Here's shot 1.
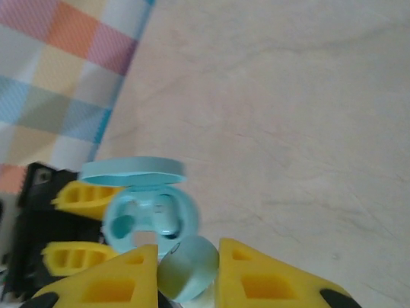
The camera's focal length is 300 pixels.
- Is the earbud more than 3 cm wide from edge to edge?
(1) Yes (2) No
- 2
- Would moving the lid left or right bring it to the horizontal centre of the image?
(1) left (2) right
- 2
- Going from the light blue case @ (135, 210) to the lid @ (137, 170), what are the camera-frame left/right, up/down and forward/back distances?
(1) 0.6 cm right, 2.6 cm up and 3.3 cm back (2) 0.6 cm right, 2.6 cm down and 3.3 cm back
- 1
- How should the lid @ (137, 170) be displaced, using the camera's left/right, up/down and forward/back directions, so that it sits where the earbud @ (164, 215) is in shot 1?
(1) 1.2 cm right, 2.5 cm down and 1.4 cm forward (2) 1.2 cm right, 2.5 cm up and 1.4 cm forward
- 1
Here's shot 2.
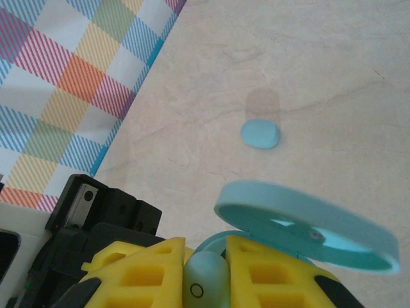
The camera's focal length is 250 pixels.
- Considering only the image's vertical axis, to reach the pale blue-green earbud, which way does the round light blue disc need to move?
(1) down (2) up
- 1
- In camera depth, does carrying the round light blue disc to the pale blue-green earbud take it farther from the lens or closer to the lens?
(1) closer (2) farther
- 1
